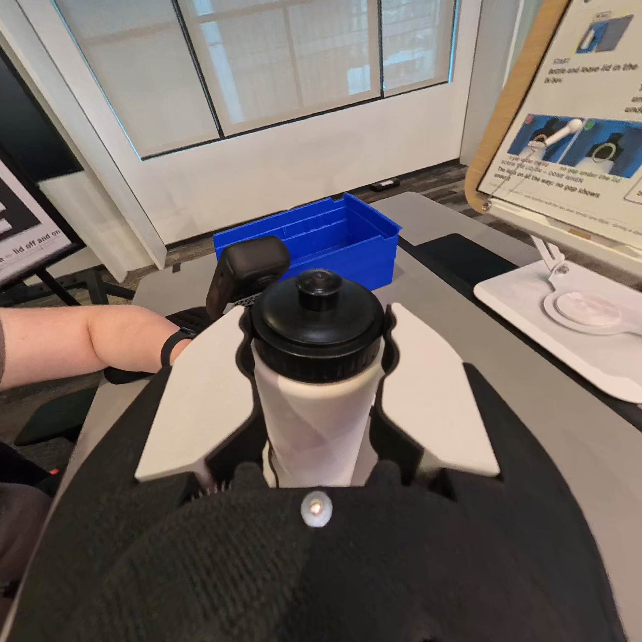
Operator: Looking at this photo, what's the depth of the surface at [43, 368] in inches?
Robot: 13
Operator: Looking at this photo, what's the depth of the surface at [174, 242] in inches?
Robot: 106
Operator: Looking at this photo, what's the depth of the surface at [435, 81] in inches?
Robot: 103
Operator: Looking at this photo, what's the depth of the surface at [22, 27] in inches?
Robot: 63
Operator: Looking at this photo, what's the depth of the surface at [509, 305] in inches?
Robot: 15
Operator: Looking at this photo, what's the depth of the surface at [340, 421] in inches?
Robot: 5
